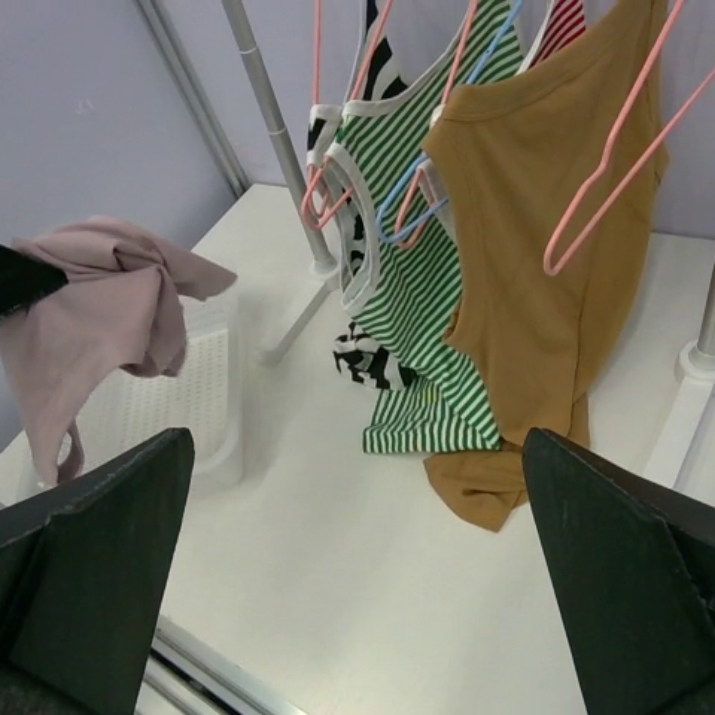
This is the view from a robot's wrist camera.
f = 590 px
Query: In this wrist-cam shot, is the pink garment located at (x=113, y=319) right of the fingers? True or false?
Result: false
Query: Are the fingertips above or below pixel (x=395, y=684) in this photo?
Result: above
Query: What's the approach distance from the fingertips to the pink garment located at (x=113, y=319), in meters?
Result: 0.252m
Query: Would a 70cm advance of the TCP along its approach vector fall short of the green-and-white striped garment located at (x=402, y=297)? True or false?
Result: false
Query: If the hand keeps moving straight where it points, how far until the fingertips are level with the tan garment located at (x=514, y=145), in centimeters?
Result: 33.4cm
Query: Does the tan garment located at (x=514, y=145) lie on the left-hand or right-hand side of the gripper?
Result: right
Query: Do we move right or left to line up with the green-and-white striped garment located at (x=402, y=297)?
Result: right
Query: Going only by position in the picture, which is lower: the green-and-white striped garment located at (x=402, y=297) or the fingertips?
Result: the fingertips
